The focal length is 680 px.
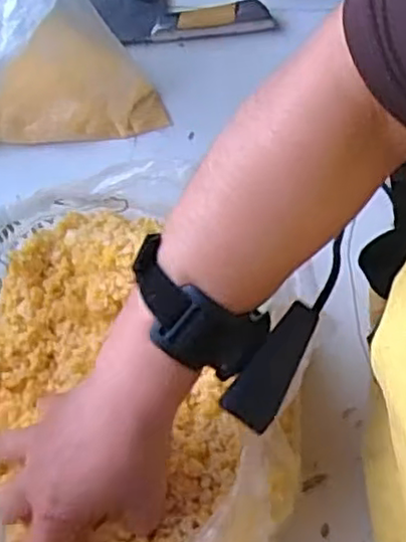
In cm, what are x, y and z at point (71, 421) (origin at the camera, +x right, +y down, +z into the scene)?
(-7.1, 8.1, 37.8)

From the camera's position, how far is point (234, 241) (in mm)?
322

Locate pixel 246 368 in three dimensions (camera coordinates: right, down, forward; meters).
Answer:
(0.024, 0.051, 0.365)

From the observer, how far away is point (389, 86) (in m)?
0.277

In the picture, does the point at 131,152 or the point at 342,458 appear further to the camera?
the point at 131,152

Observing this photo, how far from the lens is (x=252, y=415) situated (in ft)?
1.186

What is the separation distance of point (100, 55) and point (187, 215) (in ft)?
1.115

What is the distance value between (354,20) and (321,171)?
68 millimetres

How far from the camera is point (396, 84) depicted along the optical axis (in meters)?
0.273

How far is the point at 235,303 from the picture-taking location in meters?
0.337

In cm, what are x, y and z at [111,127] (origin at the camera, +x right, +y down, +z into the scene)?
(-8.2, -13.0, 60.5)

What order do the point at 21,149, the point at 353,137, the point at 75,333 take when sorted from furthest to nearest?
the point at 21,149, the point at 75,333, the point at 353,137

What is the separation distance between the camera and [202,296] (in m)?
0.331

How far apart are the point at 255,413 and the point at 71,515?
0.390 feet

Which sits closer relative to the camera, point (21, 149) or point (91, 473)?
point (91, 473)

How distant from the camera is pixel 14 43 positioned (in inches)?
16.34

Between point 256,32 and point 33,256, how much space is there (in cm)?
32.0

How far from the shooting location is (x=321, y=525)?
485 mm

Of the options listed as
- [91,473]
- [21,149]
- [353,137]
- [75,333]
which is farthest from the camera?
[21,149]

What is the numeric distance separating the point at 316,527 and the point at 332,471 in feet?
0.135

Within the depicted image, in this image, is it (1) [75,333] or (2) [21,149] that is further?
(2) [21,149]

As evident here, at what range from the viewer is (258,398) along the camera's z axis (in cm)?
36.3

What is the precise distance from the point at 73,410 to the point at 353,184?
0.193 metres
